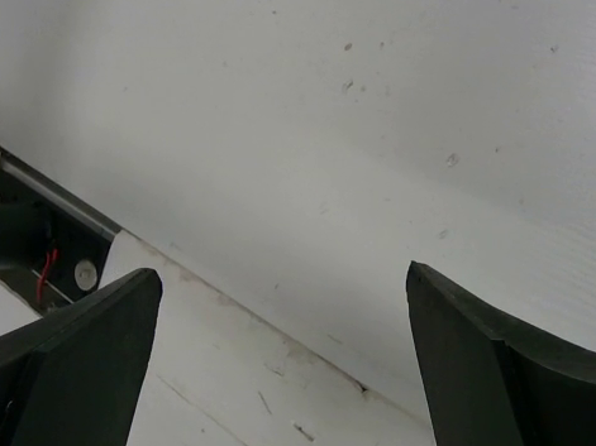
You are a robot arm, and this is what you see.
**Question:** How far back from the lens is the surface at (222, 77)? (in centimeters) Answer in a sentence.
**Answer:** From the viewpoint of this photo, the surface at (222, 77) is 39.5 centimeters away.

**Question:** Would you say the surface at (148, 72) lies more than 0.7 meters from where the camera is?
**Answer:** no

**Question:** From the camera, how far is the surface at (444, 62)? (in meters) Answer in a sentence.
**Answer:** The camera sees the surface at (444, 62) at a depth of 0.310 meters.

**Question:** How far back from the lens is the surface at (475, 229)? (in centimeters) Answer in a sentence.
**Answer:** The surface at (475, 229) sits 30.2 centimeters from the camera.

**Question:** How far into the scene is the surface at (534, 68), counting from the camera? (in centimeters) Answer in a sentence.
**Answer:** From the lens, the surface at (534, 68) is about 28.4 centimeters away.

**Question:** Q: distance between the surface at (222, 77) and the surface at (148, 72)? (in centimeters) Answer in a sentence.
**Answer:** The direct distance between the surface at (222, 77) and the surface at (148, 72) works out to 8.3 centimeters.

